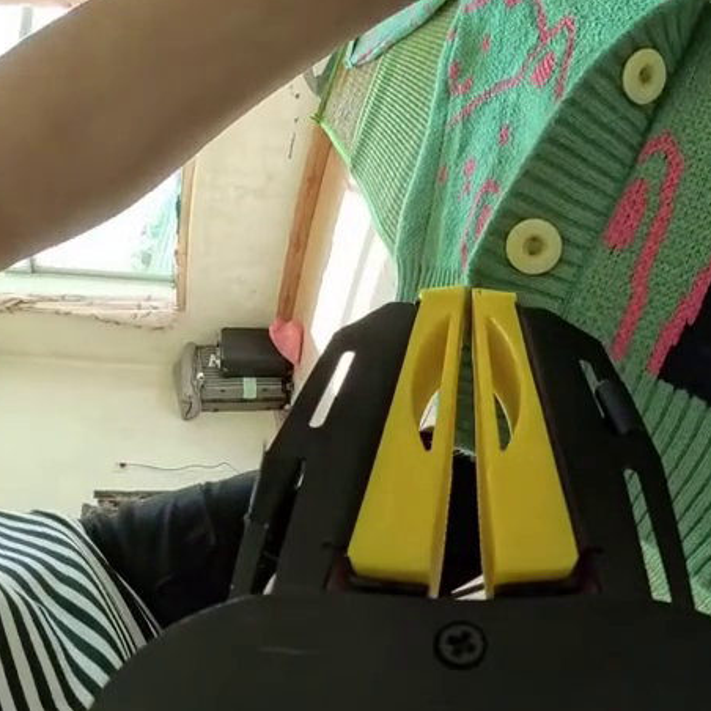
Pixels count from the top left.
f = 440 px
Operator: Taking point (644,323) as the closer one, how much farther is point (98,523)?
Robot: around 24.0 cm
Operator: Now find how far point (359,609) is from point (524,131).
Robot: around 38.6 cm
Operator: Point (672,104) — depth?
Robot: around 19.3 cm
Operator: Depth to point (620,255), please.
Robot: around 24.0 cm
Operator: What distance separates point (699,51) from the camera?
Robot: around 16.8 cm
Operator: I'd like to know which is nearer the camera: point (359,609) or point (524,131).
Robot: point (359,609)
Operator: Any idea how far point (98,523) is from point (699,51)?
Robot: around 70.4 cm
